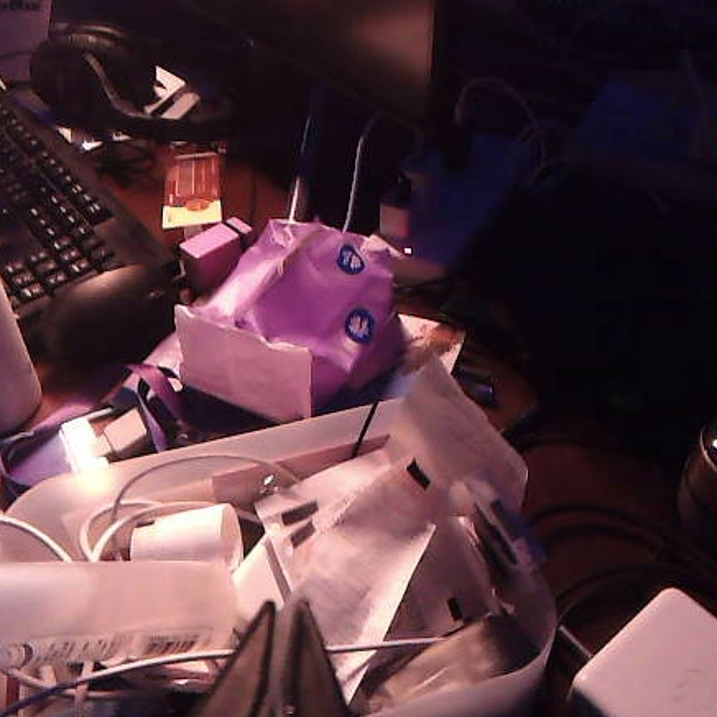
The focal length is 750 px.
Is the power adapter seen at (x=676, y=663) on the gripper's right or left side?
Right
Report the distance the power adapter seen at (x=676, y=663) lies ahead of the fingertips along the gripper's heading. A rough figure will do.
6 in
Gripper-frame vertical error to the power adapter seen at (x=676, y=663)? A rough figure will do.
Down by 9 in
